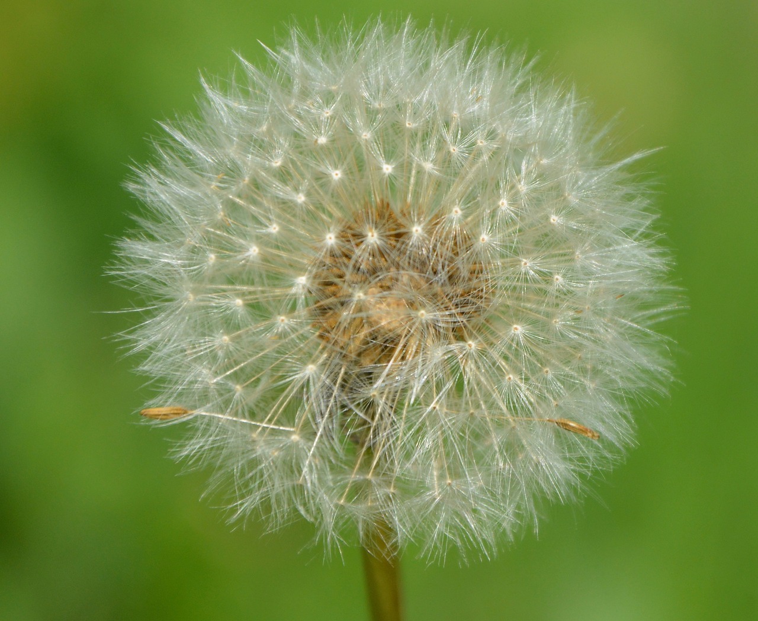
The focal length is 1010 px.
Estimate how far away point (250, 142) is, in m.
0.08
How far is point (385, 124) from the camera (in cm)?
8.3
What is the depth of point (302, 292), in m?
0.08
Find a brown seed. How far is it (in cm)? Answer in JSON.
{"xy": [165, 412], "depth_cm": 7.9}
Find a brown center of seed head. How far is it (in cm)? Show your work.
Location: (395, 289)
Opposite edges: (314, 323), (482, 254)
Span in the image = √((482 - 314)² + (323 - 254)²) = 182 px
True span ≈ 1.4 cm
Depth = focal length · true span / span in the image = 1010 · 1.4 / 182 = 7.8 cm
